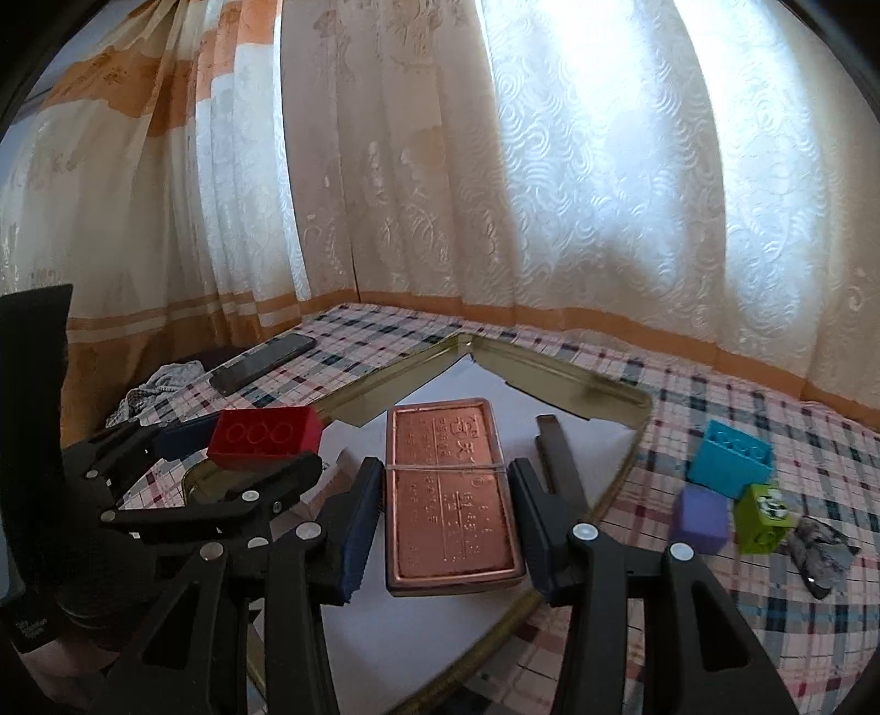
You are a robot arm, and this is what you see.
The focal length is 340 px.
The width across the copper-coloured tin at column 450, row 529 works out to 40 mm.
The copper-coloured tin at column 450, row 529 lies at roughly 97 mm from the camera.
